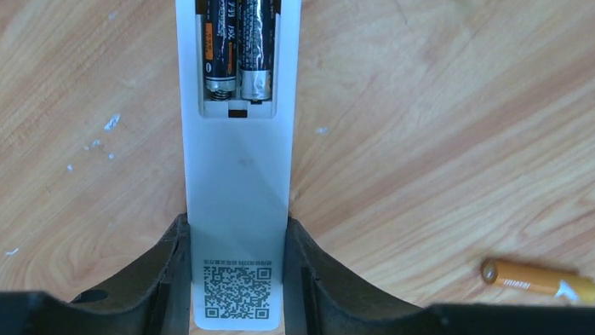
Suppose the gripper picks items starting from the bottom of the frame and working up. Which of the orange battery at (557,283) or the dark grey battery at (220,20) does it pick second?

the dark grey battery

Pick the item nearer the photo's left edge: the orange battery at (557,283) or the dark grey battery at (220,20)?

the dark grey battery

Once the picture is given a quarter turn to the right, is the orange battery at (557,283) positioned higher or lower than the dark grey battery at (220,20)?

lower

